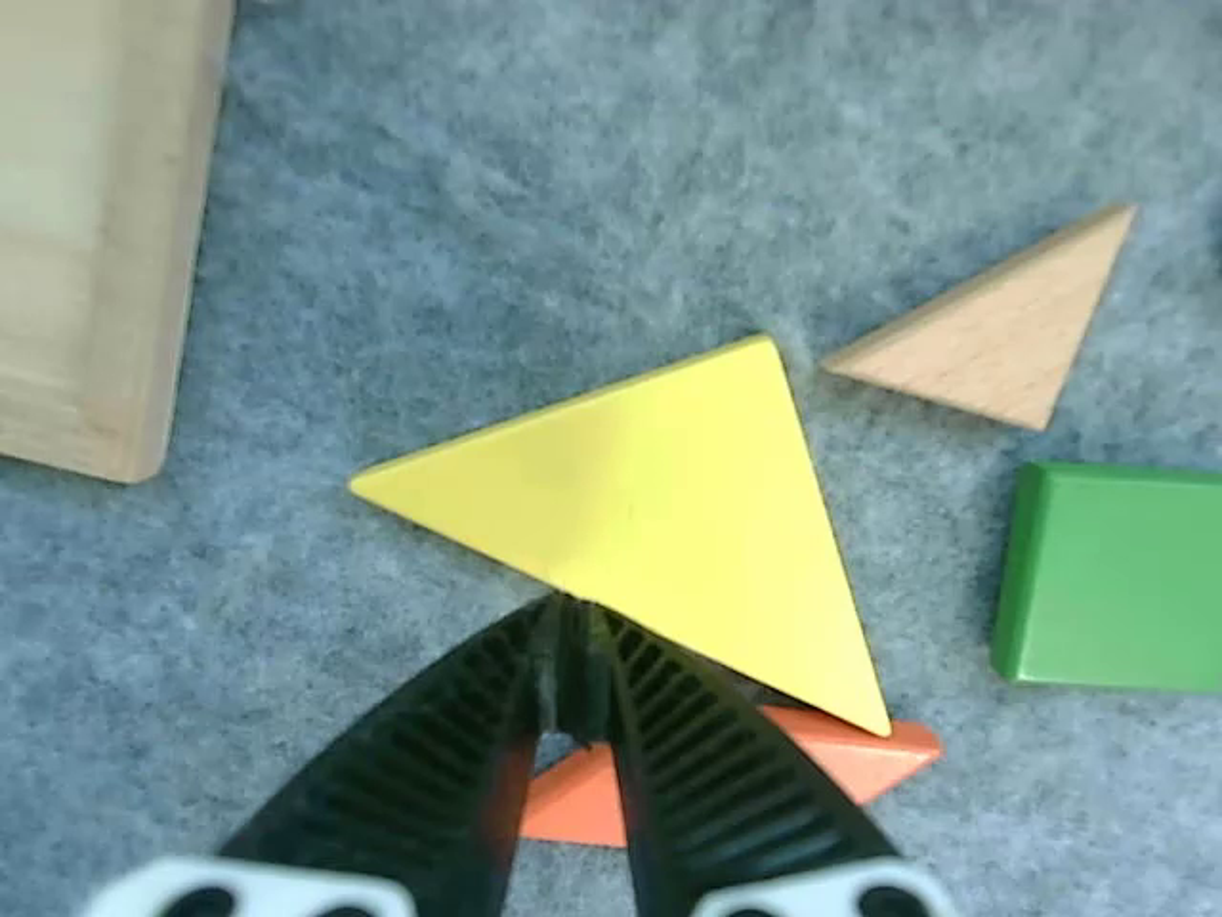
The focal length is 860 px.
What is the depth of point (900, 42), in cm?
12.5
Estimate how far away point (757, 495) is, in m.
0.131
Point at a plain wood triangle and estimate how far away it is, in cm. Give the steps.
Location: (993, 335)
Edges: (974, 278), (1049, 417)
Span in the image = sqrt((1049 - 974)^2 + (417 - 278)^2) = 158 px
Physical span ≈ 2.4 cm
Distance = focal length * physical span / span in the image = 860 * 2.4 / 158 = 13.1 cm
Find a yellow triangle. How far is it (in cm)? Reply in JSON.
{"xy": [650, 497], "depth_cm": 13.1}
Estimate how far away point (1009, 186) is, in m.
0.129
